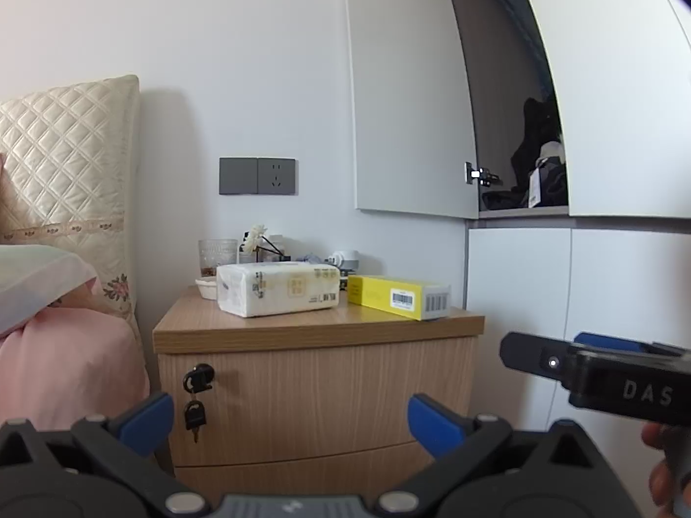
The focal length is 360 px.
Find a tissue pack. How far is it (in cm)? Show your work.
Position in the image: (279, 295)
Edges: (216, 292), (339, 285)
Apparent span = √((339 - 216)² + (292 - 285)²) = 123 px
True span ≈ 15.8 cm
Distance from the camera = focal length × true span / apparent span = 360 × 15.8 / 123 = 46.2 cm
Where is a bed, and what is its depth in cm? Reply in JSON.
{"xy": [28, 377], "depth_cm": 28.3}
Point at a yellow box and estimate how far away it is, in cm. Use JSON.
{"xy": [397, 296], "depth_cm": 42.9}
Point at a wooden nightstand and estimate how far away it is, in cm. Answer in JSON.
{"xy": [318, 377], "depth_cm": 39.8}
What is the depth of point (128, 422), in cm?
10.1
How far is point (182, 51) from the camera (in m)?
0.68
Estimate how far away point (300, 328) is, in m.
0.38
